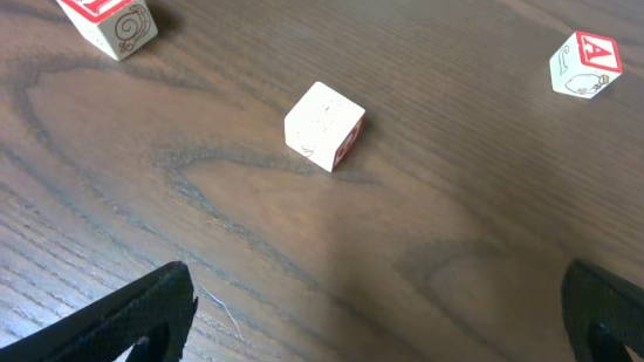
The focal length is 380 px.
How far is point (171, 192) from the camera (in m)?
0.19
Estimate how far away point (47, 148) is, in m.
0.19
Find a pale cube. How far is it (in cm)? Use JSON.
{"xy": [587, 63], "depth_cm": 23.9}
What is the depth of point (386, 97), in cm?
23.5
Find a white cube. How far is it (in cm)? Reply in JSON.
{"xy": [100, 0], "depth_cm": 19.5}
